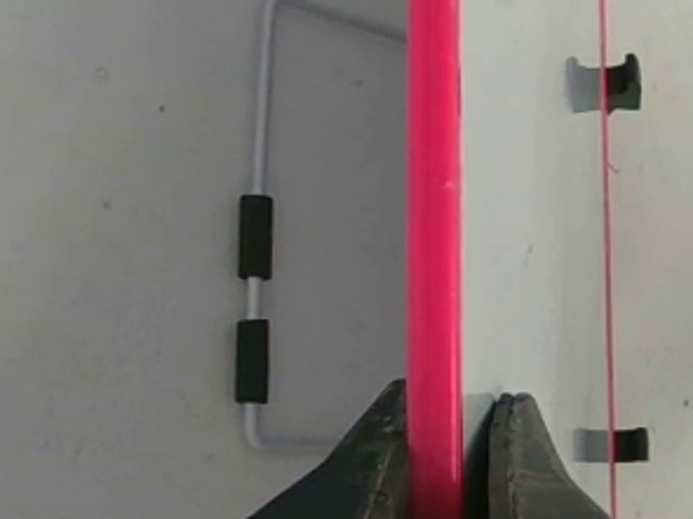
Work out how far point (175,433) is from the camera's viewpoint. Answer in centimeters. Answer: About 31.0 cm
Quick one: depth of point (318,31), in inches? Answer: About 14.1 in
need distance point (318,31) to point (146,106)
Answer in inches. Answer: About 2.8 in
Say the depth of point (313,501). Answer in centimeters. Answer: About 9.8 cm
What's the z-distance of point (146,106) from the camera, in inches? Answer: About 12.6 in
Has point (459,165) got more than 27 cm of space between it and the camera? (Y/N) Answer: N
